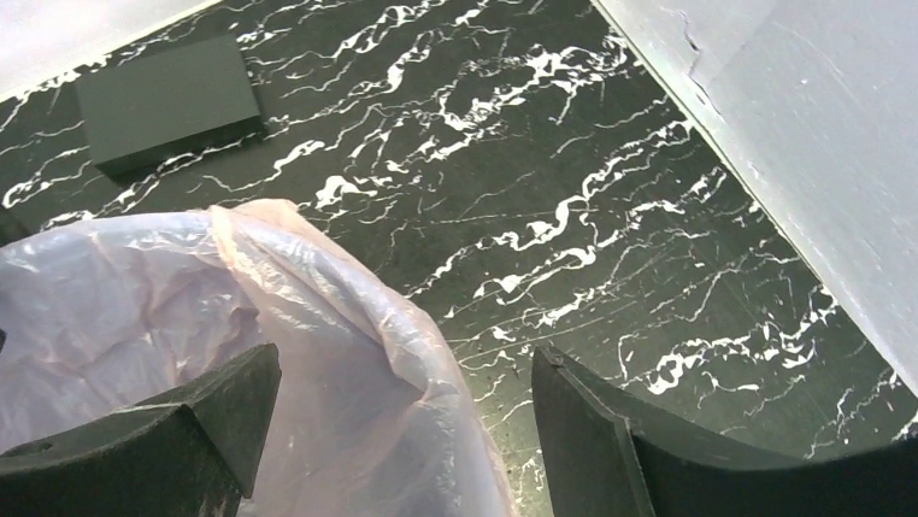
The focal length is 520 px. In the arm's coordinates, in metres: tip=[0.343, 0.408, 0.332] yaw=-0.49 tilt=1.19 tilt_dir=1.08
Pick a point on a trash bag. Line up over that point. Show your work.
Trash bag: at (128, 300)
Spot straight below the gripper: (404, 374)
Error right in the picture: about -0.117 m
Error up in the picture: about 0.036 m
Picture right, in the arm's axes = (cos(yaw), sin(yaw)) = (cos(-0.49), sin(-0.49)) = (0.882, -0.471)
Picture up, in the arm's axes = (-sin(yaw), cos(yaw)) = (0.471, 0.882)
Move = error right * picture right + error up * picture up = -0.117 * (0.882, -0.471) + 0.036 * (0.471, 0.882) = (-0.086, 0.087) m
New position = tip + move = (0.343, 0.408) + (-0.086, 0.087) = (0.257, 0.495) m
Distance to move = sqrt((-0.086)^2 + 0.087^2) = 0.122 m
Lined up already (within 0.02 m)? 0.122 >= 0.02, so no
